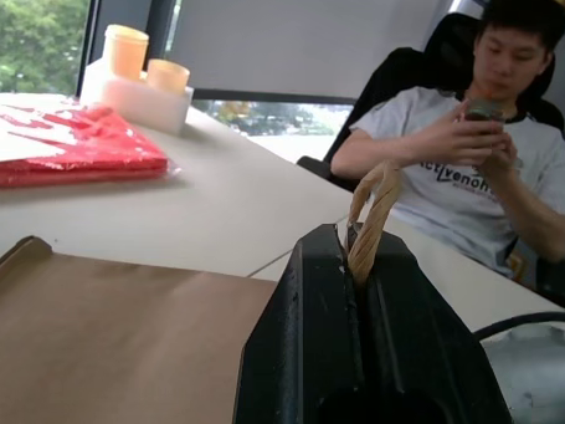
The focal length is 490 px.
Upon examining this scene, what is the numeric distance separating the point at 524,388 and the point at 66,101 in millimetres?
609

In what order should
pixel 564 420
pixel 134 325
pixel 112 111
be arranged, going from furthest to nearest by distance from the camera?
pixel 112 111, pixel 134 325, pixel 564 420

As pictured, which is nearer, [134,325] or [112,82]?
[134,325]

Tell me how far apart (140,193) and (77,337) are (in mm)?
267

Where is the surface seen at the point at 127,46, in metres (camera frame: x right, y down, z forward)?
(-0.220, -0.235, 0.693)

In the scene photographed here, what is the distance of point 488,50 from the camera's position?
1.034 metres

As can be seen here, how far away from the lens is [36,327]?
305 mm

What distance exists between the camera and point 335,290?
7.0 centimetres

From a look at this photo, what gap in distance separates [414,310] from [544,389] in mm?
217

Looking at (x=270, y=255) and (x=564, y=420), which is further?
(x=270, y=255)

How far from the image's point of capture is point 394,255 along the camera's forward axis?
77mm

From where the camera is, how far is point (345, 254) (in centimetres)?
8.0

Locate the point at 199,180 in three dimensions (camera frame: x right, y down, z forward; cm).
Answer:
(-10.8, -4.1, 63.8)

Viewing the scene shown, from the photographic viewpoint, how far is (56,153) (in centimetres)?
50.8

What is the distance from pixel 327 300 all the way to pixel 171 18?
1067 mm

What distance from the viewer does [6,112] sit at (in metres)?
0.544

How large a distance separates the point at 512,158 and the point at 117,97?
0.669 metres

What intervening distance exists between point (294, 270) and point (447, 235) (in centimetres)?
107.0

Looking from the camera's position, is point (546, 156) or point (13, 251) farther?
point (546, 156)

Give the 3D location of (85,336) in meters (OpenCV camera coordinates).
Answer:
(-0.126, 0.079, 0.312)

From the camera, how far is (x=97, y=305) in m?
0.341

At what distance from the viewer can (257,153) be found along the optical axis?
80.3 centimetres

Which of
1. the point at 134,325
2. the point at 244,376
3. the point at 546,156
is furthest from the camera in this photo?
the point at 546,156
